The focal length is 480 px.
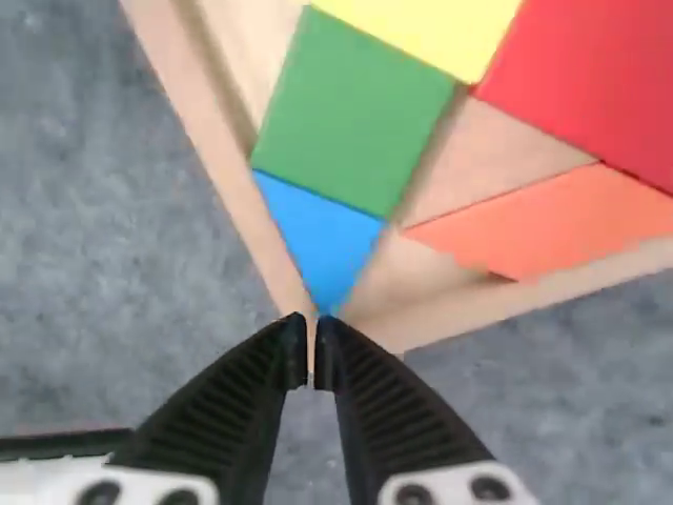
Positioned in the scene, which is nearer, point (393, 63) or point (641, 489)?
point (393, 63)

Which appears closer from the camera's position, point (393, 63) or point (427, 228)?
point (393, 63)

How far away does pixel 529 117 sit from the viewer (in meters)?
0.11

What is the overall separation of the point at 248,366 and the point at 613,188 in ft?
0.32

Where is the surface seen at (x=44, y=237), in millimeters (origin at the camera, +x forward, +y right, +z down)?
(128, -77, -3)

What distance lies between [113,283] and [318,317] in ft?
0.19

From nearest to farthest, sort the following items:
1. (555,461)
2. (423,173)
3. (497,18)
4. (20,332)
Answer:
1. (497,18)
2. (423,173)
3. (20,332)
4. (555,461)

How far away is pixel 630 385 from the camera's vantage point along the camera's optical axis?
0.501ft

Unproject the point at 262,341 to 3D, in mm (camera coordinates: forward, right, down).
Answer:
(113, -16, 22)

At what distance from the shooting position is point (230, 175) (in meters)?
0.12

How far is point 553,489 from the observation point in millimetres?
172

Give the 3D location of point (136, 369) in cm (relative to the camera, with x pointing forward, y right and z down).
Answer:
(14.8, -6.0, 3.8)

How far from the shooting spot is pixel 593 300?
140 mm

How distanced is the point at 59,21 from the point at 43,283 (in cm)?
7.0

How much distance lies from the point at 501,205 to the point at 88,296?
0.379 ft

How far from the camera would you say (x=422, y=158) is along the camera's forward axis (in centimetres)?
11.9

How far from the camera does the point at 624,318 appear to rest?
142 millimetres

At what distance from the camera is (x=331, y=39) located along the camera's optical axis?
0.10 meters

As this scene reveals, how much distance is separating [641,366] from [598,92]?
92 millimetres

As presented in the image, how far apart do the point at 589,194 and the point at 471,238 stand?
0.098ft

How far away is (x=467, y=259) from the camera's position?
0.13 m

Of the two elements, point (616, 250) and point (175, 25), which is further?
point (616, 250)

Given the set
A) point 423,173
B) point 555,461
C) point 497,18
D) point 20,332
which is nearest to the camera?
point 497,18
